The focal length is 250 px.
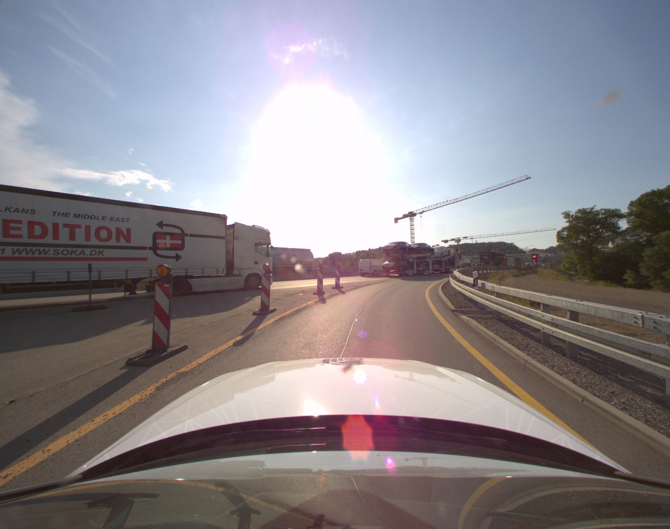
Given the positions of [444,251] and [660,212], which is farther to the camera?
[660,212]

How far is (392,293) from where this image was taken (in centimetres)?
1213

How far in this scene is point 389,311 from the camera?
309 inches

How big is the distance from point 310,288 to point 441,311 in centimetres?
883

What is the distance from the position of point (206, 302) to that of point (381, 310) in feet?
21.6

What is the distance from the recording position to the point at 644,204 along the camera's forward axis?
7518cm

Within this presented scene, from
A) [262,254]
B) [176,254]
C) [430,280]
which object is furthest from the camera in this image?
[430,280]

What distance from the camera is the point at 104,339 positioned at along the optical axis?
5009 mm

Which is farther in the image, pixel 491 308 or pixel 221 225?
pixel 221 225

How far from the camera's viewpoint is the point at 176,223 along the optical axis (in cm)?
1149

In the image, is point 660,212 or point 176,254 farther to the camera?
point 660,212

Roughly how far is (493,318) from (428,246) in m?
26.7

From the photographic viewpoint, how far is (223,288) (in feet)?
42.7

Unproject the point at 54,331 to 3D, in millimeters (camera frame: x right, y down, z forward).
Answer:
(-6293, 1497, 5531)

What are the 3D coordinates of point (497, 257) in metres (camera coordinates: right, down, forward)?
(36.28, -1.35, 57.56)

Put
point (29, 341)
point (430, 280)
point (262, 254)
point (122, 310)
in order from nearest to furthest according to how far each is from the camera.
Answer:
point (29, 341) < point (122, 310) < point (262, 254) < point (430, 280)

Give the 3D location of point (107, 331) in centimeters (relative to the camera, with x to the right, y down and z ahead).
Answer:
(-512, 150, 553)

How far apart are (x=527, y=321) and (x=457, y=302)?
4.73 m

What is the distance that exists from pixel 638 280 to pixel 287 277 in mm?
110695

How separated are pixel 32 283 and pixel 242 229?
787cm

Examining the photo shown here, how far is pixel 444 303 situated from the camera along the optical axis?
9.18 meters

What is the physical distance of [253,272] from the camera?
47.0 feet

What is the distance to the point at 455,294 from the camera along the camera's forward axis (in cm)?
1124
